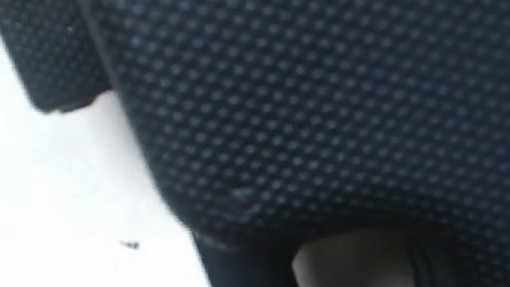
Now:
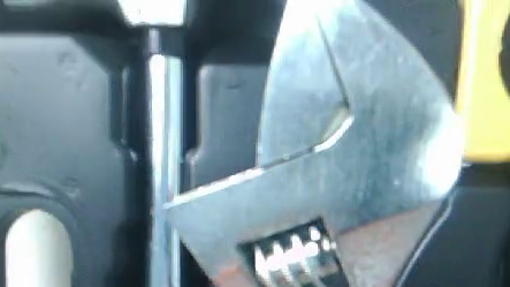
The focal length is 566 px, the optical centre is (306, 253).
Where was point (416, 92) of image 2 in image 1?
out of view
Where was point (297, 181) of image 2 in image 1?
out of view
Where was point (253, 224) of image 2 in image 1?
out of view
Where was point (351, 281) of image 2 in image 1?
out of view
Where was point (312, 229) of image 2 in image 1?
out of view
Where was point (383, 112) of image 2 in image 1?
out of view
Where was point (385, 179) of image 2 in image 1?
out of view
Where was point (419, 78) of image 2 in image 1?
out of view
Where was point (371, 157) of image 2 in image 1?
out of view
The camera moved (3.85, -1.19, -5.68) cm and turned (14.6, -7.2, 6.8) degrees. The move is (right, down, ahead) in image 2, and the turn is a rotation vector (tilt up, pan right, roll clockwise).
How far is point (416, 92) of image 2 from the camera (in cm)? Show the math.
Same point in image 1: out of view, so can't triangulate
Depth ≈ 8.6 cm
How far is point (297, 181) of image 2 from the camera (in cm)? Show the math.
Same point in image 1: out of view, so can't triangulate
Depth ≈ 9.1 cm
